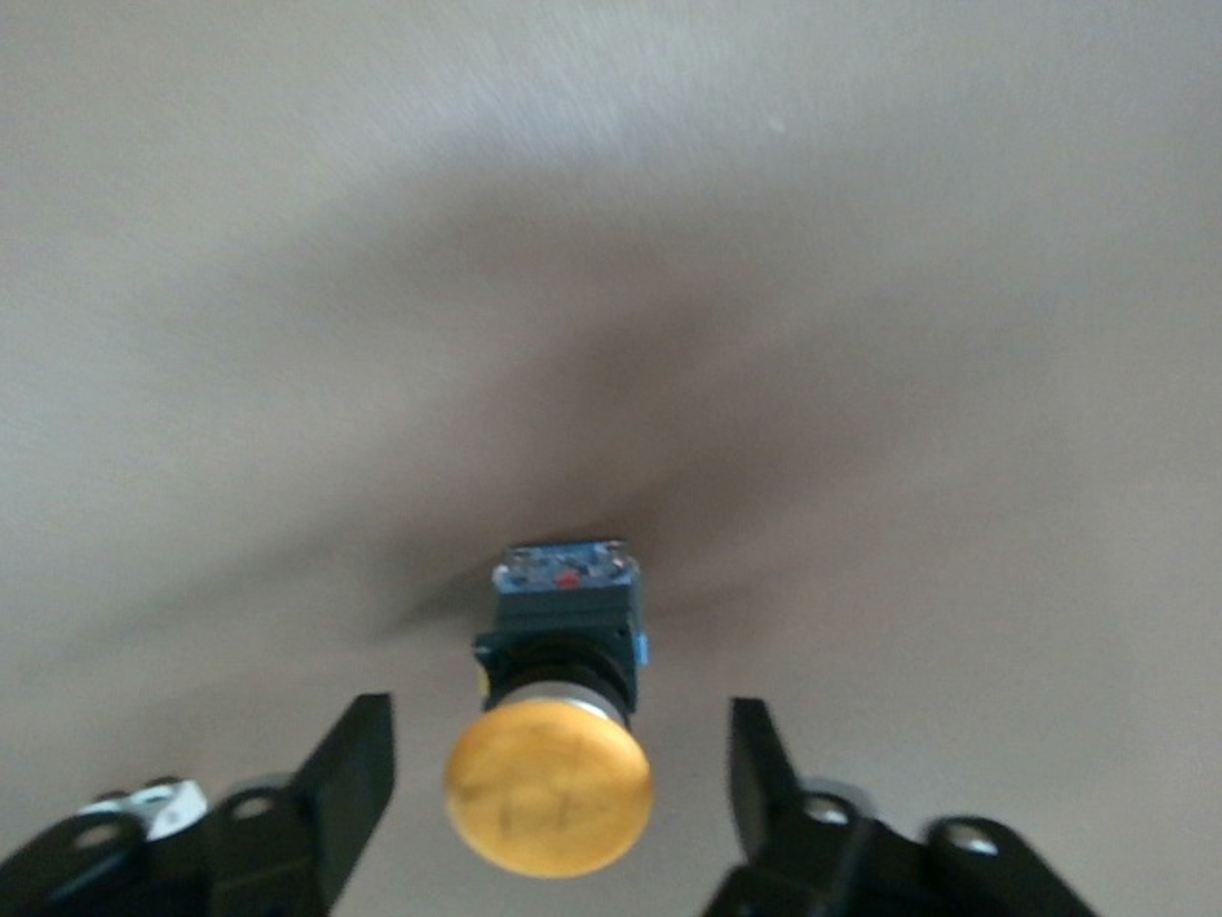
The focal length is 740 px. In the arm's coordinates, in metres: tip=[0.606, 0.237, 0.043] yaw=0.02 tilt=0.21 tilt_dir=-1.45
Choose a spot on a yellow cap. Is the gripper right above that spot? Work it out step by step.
Yellow cap: pixel (548, 776)
Going straight down, the gripper lands at: (567, 730)
Error right in the picture ≈ -0.002 m
Error up in the picture ≈ 0.017 m, ignoring height (the point only appears below the landing spot because of the viewpoint)
Picture right, in the arm's axes = (cos(yaw), sin(yaw)) = (cos(0.02), sin(0.02)) = (1.000, 0.020)
Picture up, in the arm's axes = (-sin(yaw), cos(yaw)) = (-0.020, 1.000)
Move = error right · picture right + error up · picture up = -0.002 · (1.000, 0.020) + 0.017 · (-0.020, 1.000) = (-0.002, 0.017) m
Target = tip + move = (0.606, 0.237) + (-0.002, 0.017) = (0.604, 0.254) m
Length of the move = √((-0.002)² + 0.017²) = 0.017 m
Lined up (within 0.02 m)? 0.017 < 0.02, so yes
